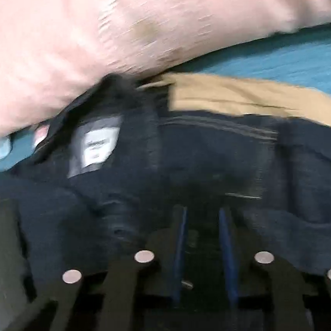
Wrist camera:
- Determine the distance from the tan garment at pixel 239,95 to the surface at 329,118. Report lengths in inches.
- 3.9in
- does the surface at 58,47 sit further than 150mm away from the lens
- yep
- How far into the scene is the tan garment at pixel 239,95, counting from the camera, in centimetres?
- 24.1cm
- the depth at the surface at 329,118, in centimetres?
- 18.2cm
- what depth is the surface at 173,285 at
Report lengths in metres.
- 0.072m
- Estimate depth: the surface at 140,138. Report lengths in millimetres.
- 290mm
